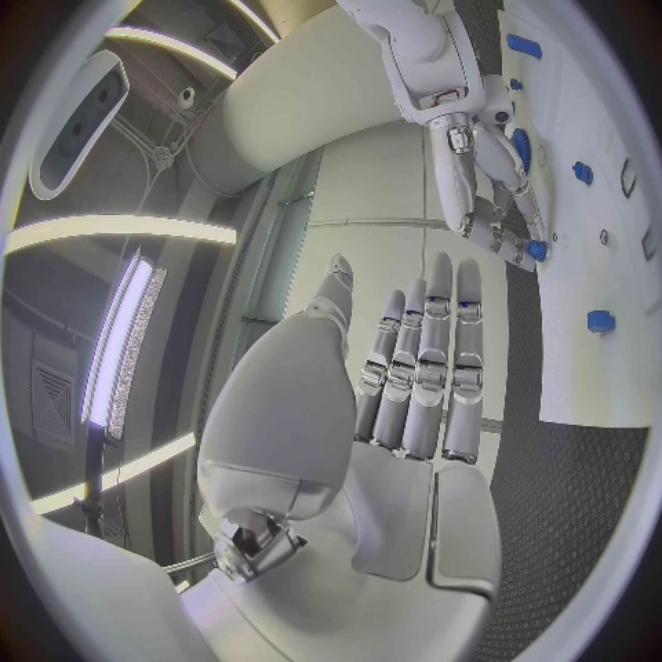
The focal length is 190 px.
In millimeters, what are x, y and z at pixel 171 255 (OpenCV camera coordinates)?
(-1736, -676, 1483)

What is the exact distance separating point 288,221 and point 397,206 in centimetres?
134.1

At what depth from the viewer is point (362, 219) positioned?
1.19 metres

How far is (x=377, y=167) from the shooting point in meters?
1.20

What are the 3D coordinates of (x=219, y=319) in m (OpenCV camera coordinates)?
(-1.189, -0.130, 1.733)

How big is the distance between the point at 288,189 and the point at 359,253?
5.187 feet

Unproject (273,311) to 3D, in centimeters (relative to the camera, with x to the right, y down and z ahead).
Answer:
(-61.0, -19.3, 182.1)

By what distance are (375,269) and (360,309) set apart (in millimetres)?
221

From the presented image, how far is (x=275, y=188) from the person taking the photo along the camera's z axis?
1.96 meters

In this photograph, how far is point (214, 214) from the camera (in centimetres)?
183.0

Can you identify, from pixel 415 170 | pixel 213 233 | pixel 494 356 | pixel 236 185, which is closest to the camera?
pixel 494 356

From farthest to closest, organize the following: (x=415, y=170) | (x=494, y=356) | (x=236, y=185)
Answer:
(x=236, y=185)
(x=415, y=170)
(x=494, y=356)

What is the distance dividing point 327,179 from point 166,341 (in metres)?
2.09

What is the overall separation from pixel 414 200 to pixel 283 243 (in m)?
1.42

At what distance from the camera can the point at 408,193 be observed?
107.3cm

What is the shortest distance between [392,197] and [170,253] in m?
2.17

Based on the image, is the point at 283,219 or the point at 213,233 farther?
the point at 283,219

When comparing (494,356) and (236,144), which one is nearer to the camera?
(494,356)

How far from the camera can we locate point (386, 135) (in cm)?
121.6

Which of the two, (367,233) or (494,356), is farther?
(367,233)

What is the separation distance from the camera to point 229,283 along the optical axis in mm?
1779

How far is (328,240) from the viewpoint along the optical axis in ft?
4.17

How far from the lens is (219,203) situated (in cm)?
186.2
